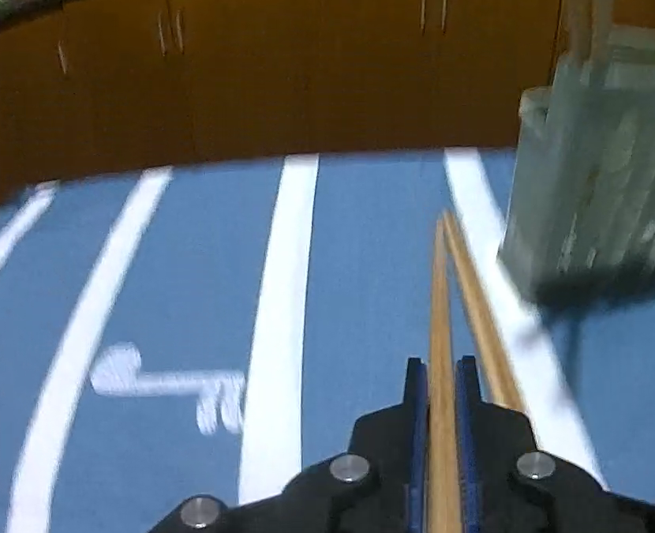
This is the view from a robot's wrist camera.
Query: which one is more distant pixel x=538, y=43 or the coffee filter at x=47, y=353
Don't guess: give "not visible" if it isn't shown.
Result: not visible
Query: Can you see the cloth? (yes/no)
Result: Yes
Query: Give a pixel on the pale green slotted holder, and its distance along the optical axis in millimeters. Don't guess: give "not visible" if it isn't shown.
Result: x=625, y=182, 201 mm
